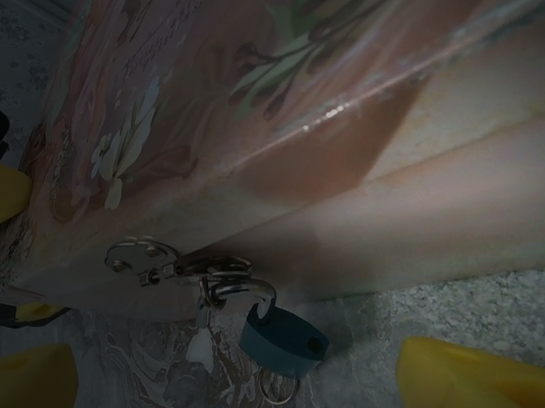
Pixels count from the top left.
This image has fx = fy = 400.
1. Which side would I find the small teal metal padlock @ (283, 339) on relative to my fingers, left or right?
From what I can see, right.
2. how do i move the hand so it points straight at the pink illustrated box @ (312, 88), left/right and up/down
About 0.9 cm right and 6.4 cm up.
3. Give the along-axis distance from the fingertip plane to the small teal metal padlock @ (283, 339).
Looks like 1.9 cm.
